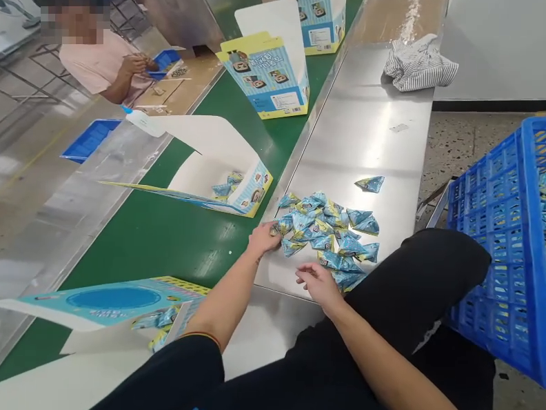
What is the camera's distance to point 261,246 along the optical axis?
52.9 cm

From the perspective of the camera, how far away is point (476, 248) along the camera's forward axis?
0.329 metres

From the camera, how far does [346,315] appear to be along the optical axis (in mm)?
359

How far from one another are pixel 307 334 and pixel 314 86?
115.8cm

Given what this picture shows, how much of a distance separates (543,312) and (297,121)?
36.30 inches

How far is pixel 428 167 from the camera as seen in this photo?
1.335 meters

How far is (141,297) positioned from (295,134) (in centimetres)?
80.2

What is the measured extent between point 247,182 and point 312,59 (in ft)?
3.073

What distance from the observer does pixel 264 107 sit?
0.826m

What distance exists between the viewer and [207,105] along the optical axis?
108.5cm

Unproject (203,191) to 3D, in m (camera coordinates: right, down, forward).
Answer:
(-0.236, -0.063, 0.768)

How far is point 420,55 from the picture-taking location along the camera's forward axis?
682mm

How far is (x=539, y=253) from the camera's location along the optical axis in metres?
0.334

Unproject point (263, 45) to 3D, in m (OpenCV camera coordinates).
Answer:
(-0.024, -0.583, 0.572)

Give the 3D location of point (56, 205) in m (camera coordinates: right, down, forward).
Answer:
(-1.015, -0.001, 1.112)

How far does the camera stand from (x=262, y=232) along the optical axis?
58.2cm
